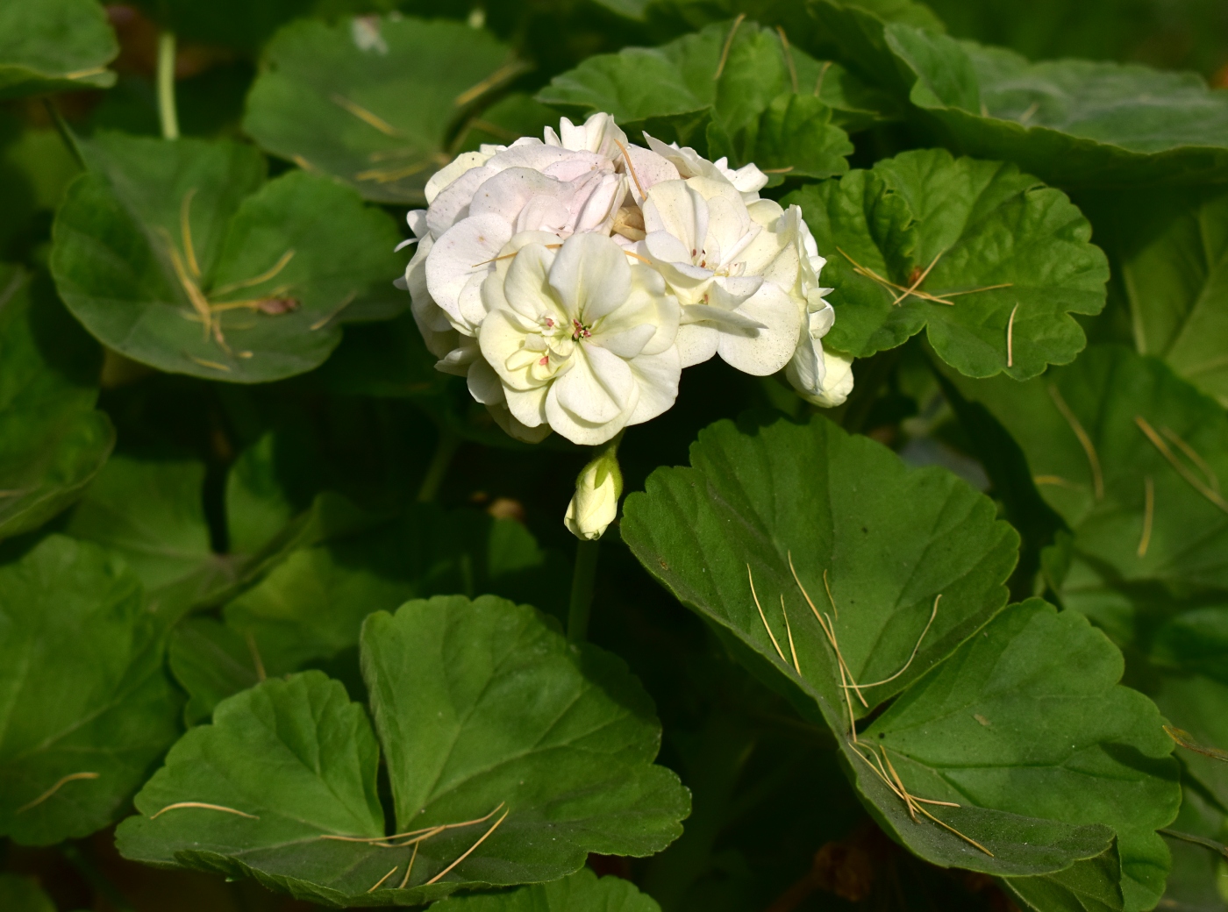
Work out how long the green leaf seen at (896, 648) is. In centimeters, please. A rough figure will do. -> 11cm
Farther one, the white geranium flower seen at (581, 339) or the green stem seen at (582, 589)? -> the green stem
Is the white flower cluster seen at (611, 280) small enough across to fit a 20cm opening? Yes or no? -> yes
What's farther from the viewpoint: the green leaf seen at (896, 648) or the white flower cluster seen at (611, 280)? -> the green leaf
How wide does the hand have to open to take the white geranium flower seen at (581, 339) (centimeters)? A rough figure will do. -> 4cm
